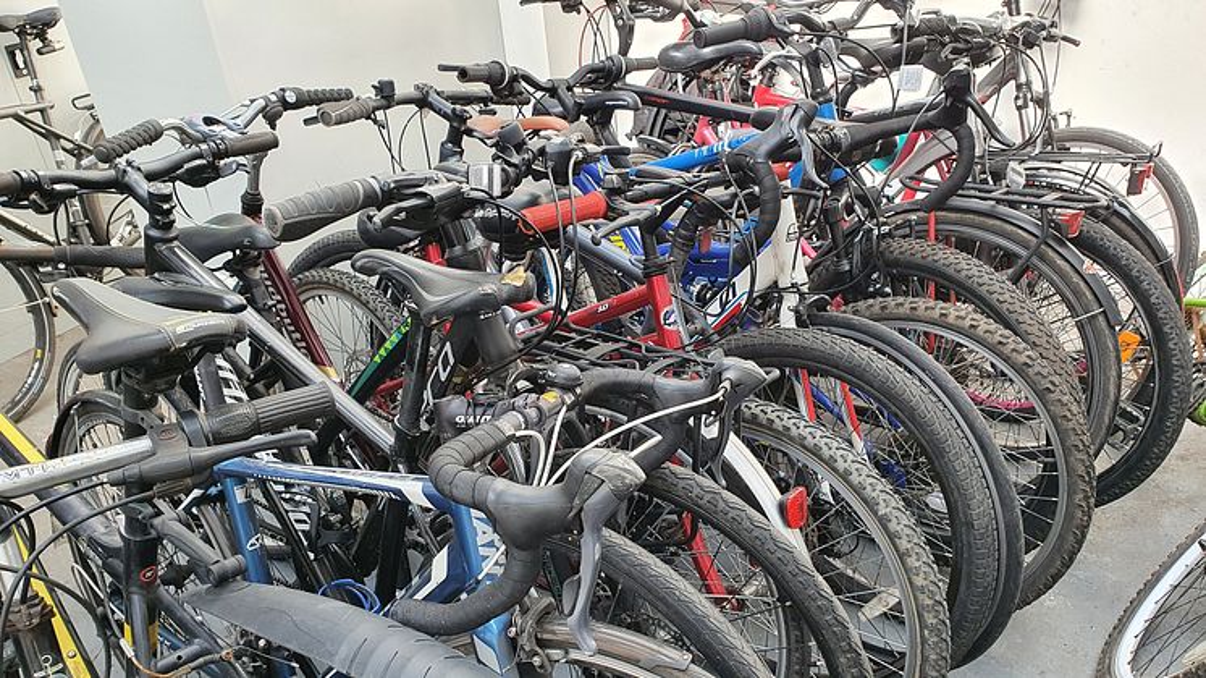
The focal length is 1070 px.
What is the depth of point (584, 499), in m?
0.790
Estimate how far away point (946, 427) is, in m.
1.304
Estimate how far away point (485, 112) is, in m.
1.911
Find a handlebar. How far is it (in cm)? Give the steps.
Location: (522, 518)
Endpoints: (451, 631), (565, 398)
Apparent span = sqrt((565 - 451)**2 + (631 - 398)**2) = 259 px
Physical span ~ 19.4 cm
Distance from the camera = focal length * physical span / apparent span = 1070 * 19.4 / 259 = 80.1 cm
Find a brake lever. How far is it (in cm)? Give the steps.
Location: (594, 521)
Endpoints: (574, 641), (616, 453)
Apparent span = sqrt((616 - 574)**2 + (641 - 453)**2) = 193 px
Physical span ~ 14.3 cm
Distance from the camera = focal length * physical span / apparent span = 1070 * 14.3 / 193 = 79.3 cm
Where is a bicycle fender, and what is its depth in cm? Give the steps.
Location: (1030, 230)
Endpoints: (888, 206), (1121, 311)
Apparent span = sqrt((1121 - 888)**2 + (311 - 206)**2) = 256 px
Physical span ~ 41.1 cm
Distance from the camera = focal length * physical span / apparent span = 1070 * 41.1 / 256 = 171.8 cm
